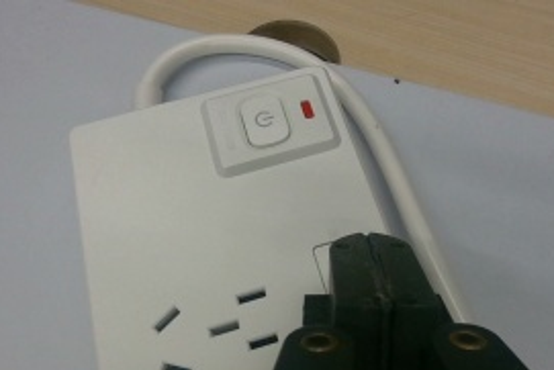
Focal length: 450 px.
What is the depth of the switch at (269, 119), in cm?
13.6
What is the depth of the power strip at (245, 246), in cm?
12.6
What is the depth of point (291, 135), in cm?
13.5
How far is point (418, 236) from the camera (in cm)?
13.7
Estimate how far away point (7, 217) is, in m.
0.156
